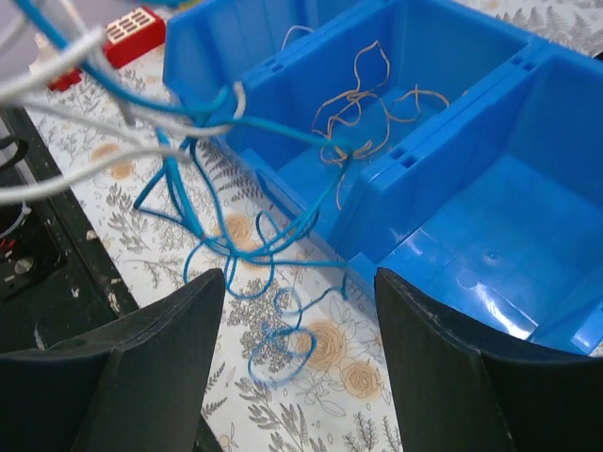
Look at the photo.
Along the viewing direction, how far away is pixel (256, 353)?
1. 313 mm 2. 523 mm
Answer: 1
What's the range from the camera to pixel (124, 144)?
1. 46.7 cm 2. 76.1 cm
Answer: 1
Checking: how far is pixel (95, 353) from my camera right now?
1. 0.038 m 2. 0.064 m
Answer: 2
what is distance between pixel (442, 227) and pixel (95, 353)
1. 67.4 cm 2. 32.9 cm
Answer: 2
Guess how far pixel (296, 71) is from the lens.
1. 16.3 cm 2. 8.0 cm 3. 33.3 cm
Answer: 3
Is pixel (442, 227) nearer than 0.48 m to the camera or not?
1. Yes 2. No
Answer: 1
